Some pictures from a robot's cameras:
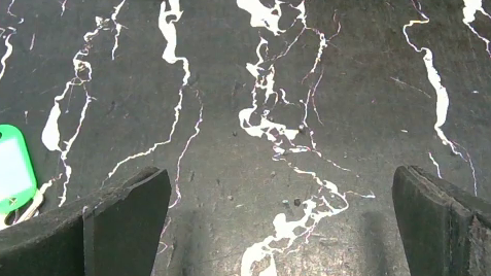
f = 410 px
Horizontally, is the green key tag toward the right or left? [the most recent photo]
left
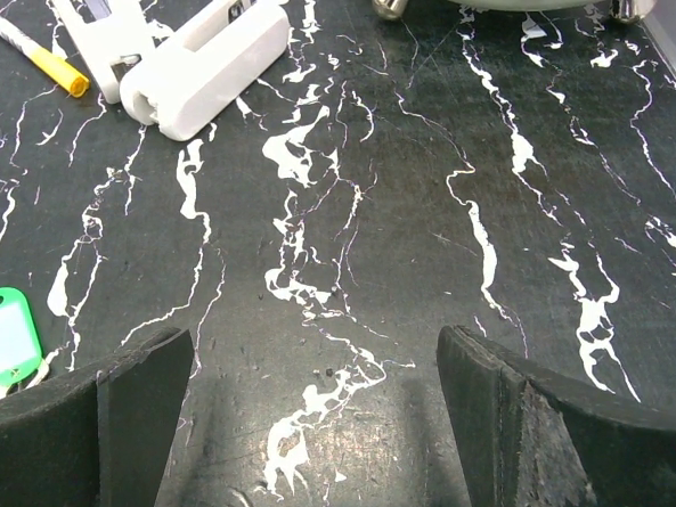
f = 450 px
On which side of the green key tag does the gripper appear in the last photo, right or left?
right
